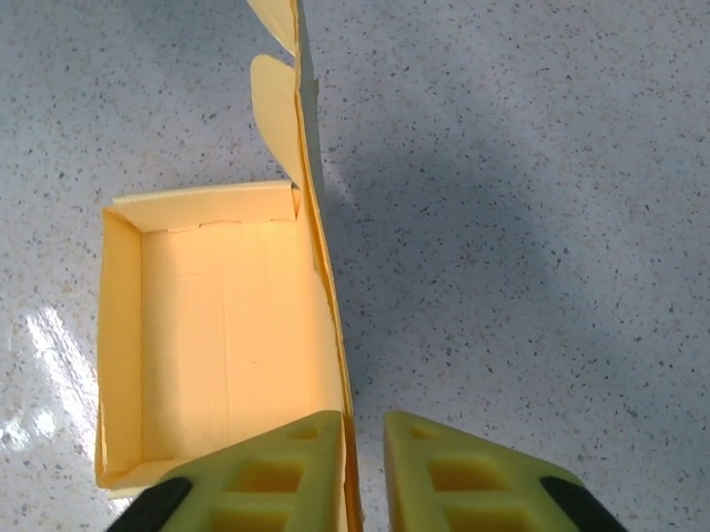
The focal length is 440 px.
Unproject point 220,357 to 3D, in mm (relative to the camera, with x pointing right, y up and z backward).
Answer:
(-82, -52, -261)

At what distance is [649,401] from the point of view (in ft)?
0.887

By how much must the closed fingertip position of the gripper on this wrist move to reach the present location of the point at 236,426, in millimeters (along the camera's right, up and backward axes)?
(-72, -57, -160)

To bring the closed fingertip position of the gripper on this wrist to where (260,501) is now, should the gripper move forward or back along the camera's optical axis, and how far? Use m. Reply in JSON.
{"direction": "back", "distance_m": 0.034}

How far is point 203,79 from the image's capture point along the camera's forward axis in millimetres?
303

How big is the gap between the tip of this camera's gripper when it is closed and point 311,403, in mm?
175

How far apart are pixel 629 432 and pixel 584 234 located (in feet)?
0.422

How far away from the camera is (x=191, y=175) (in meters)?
0.287

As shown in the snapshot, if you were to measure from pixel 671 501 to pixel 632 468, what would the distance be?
2.8cm

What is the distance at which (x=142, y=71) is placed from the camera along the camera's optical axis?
11.88 inches

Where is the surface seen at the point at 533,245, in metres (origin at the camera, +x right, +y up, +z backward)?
(0.118, 0.017, -0.289)

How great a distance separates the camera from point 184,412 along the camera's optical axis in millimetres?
253

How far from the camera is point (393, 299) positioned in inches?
10.87

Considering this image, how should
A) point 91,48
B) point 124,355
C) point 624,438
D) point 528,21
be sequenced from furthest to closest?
point 528,21 → point 91,48 → point 624,438 → point 124,355

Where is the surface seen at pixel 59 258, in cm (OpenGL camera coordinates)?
(-18.7, 0.7, -27.0)

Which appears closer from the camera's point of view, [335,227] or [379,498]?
[379,498]

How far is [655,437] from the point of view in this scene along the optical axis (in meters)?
0.266

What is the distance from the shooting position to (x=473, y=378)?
268 mm

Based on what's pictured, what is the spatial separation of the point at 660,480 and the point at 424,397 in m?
0.152

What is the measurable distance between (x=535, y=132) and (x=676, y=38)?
0.478ft

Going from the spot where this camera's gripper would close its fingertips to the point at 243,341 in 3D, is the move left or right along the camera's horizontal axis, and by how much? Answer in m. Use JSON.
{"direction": "left", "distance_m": 0.070}

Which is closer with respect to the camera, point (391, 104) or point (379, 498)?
point (379, 498)

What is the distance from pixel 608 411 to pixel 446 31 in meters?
0.286

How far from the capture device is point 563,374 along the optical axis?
27.1 centimetres

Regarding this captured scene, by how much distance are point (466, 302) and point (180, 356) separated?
0.589 feet

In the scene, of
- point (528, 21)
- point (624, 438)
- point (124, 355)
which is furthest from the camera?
point (528, 21)
